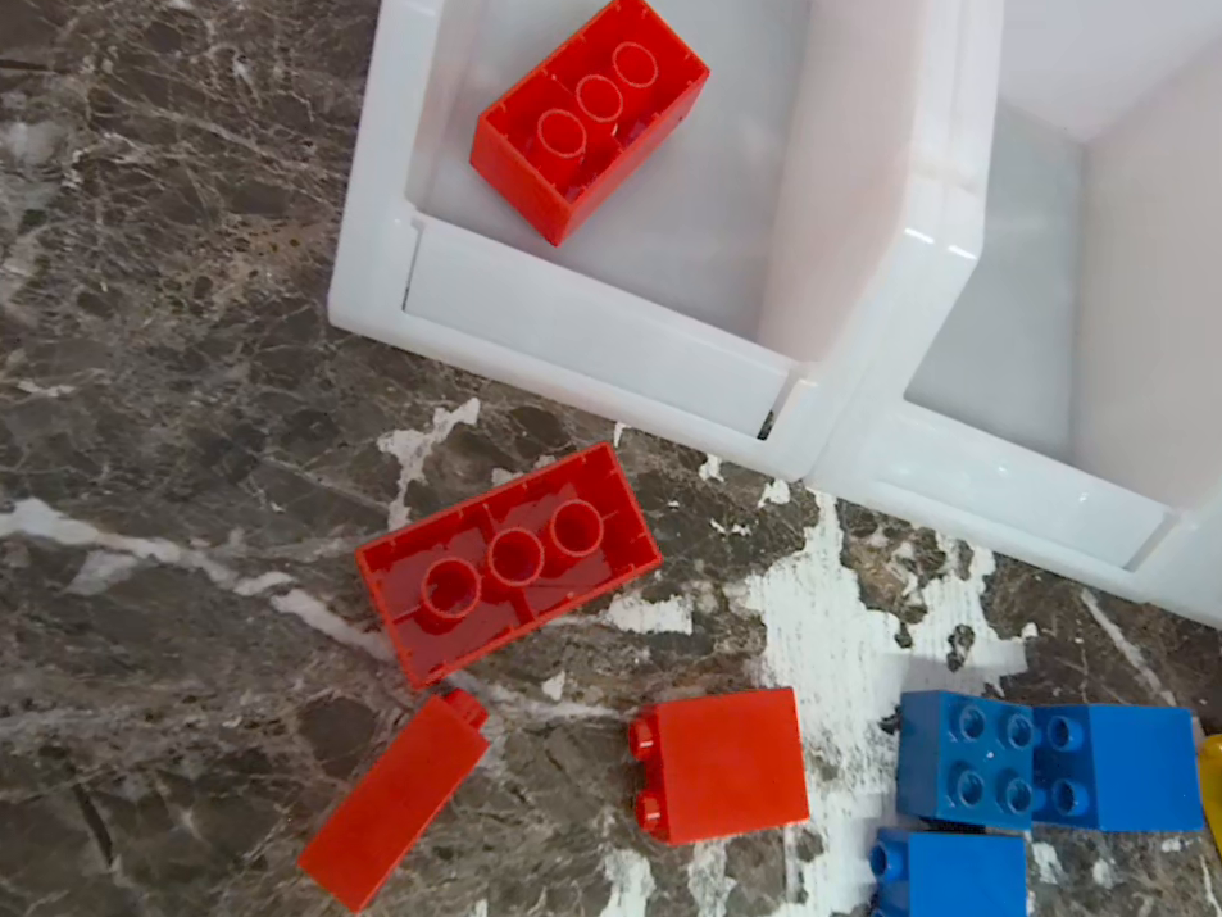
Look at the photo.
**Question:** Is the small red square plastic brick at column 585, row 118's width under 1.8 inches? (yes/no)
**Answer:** yes

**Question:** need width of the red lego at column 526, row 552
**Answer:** 1.2 inches

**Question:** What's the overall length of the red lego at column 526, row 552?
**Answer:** 2.5 inches

